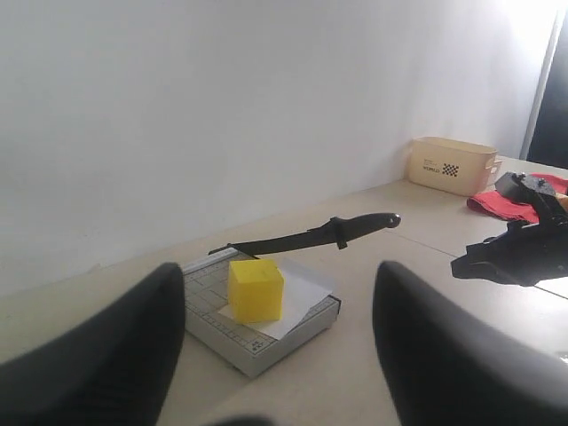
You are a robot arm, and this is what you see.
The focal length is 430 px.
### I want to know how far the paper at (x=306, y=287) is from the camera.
About 65.8 cm

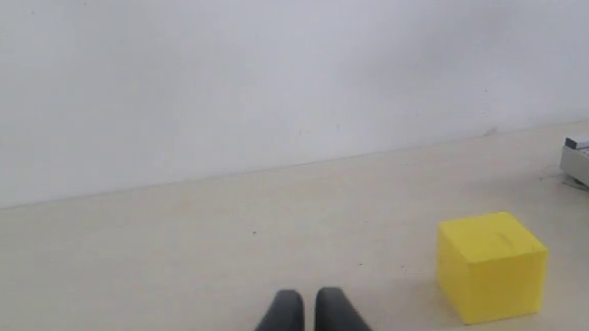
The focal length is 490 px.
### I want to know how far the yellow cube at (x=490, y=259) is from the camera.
About 36.3 cm

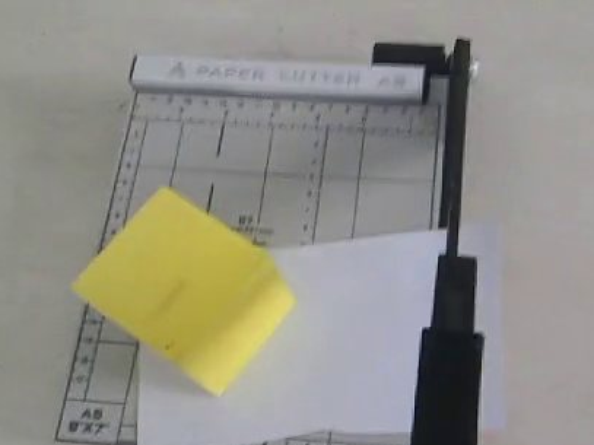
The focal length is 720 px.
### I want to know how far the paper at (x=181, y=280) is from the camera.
About 29.8 cm

